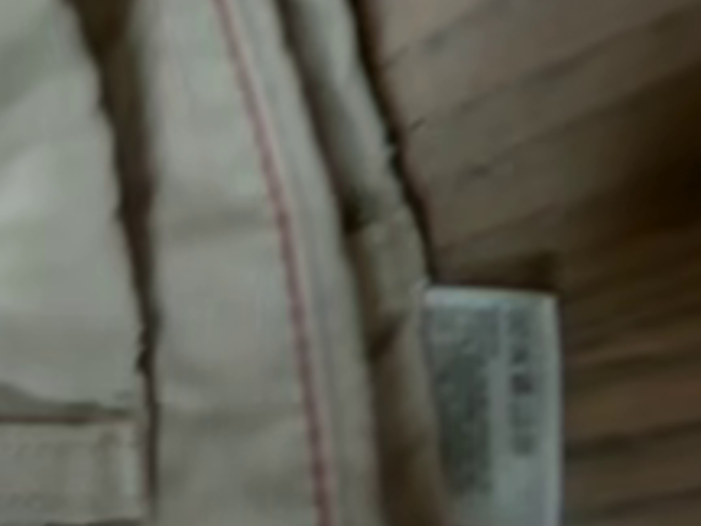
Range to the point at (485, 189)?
0.145 metres.
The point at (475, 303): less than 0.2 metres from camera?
Yep.
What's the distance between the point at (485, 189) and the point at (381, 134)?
0.015 metres.
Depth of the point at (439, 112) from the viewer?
0.144 metres.
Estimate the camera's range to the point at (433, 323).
0.150 metres.
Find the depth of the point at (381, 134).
0.145 metres.
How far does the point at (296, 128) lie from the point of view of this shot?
0.143 metres.
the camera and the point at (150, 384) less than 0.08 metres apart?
Nope.
